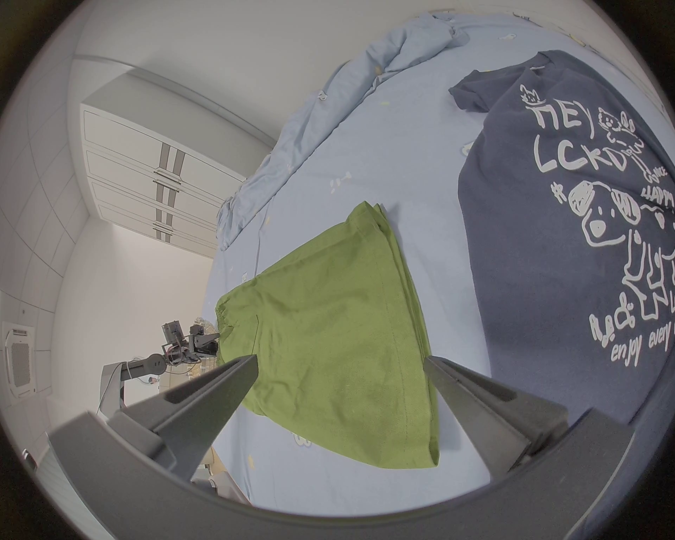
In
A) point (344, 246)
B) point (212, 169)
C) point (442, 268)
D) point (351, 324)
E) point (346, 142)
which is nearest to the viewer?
point (442, 268)

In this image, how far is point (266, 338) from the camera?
28.9 centimetres

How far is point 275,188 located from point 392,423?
0.658 meters

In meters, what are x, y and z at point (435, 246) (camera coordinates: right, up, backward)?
(0.093, 0.022, -0.161)

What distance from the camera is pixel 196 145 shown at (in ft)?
2.810

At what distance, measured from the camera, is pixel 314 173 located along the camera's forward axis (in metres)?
0.401

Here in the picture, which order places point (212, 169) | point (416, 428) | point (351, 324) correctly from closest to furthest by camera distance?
point (416, 428), point (351, 324), point (212, 169)

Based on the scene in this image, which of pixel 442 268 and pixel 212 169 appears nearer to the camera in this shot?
pixel 442 268

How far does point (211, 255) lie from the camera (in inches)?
83.94

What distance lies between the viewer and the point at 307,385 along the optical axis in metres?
0.195

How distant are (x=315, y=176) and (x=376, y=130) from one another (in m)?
0.168

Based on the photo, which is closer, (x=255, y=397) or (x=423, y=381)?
(x=423, y=381)

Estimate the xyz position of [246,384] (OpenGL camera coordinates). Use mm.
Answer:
(-45, -57, -76)

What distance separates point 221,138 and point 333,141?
1.211m

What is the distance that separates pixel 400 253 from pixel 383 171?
5.40 inches

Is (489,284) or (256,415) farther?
(256,415)

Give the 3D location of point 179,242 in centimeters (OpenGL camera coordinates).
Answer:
(-189.3, 33.2, -175.8)

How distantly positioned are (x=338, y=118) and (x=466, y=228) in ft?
1.566

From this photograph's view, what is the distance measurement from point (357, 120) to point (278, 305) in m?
0.438

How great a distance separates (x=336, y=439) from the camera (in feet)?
0.447

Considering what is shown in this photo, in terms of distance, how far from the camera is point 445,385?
0.066 metres

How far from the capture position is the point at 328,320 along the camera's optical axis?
21.4 centimetres

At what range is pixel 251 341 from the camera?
12.67 inches
